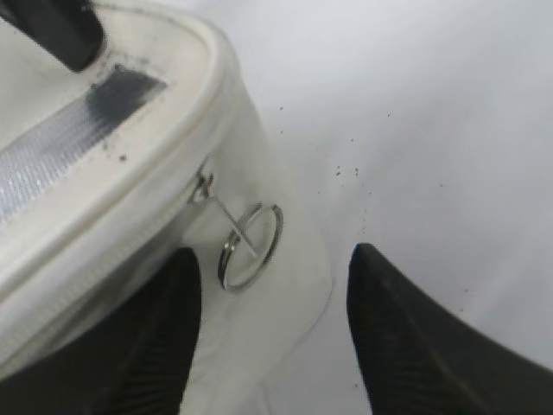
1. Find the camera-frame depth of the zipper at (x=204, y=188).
~4.0 inches
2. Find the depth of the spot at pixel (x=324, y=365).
~7.8 inches
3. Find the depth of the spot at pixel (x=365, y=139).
~9.9 inches
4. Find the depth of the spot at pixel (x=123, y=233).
~3.5 inches
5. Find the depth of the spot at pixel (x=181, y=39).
~4.3 inches
